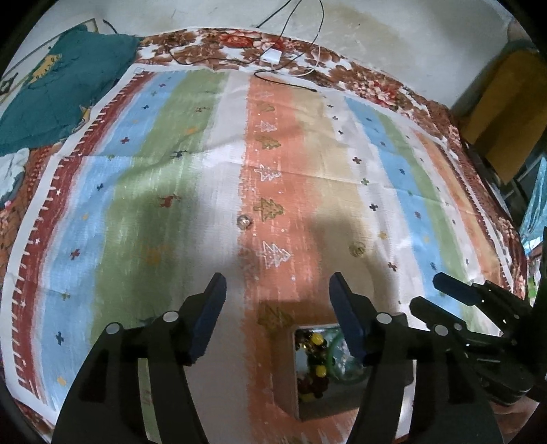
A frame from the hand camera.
What's the as-the-crow-flies distance from the white charger seen at [271, 55] to the spot at [336, 178]? Use mm. Answer: approx. 609 mm
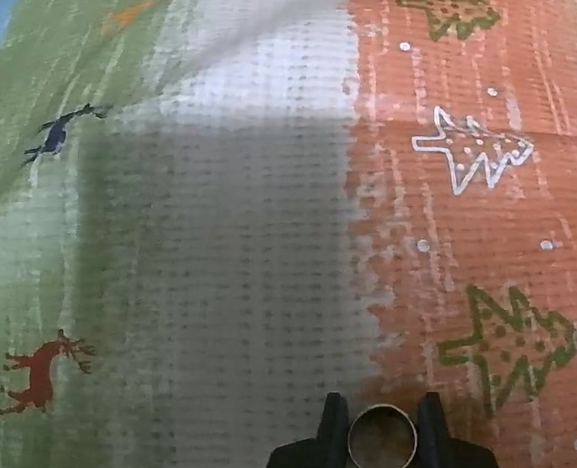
What's the as-the-crow-flies distance from the spot at [520, 439] to the spot at [476, 159]? Use mm. Answer: approx. 90 mm
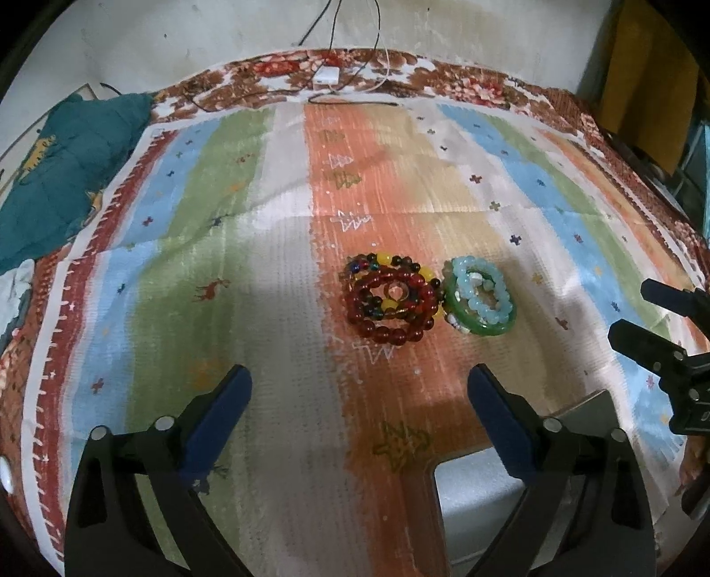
What's the as-the-crow-flies distance from the spot at [455, 386] to the spot at [147, 385]? Use mm. Answer: approx. 251 mm
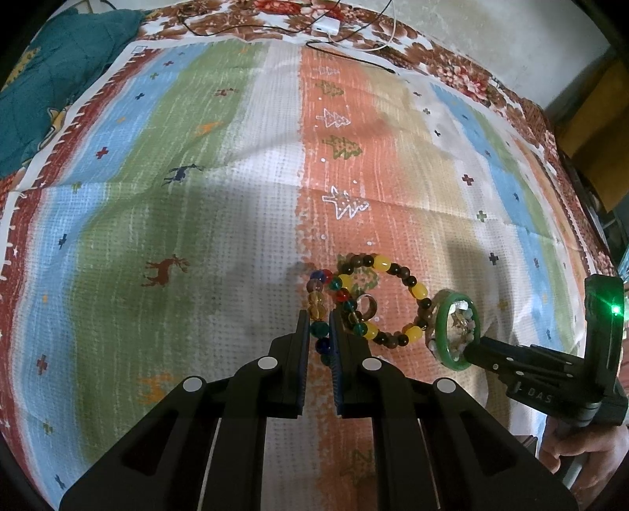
What's the as-the-crow-flies distance from the spot at [416, 273] to the spot at [499, 292]? Use mm. Answer: approx. 126 mm
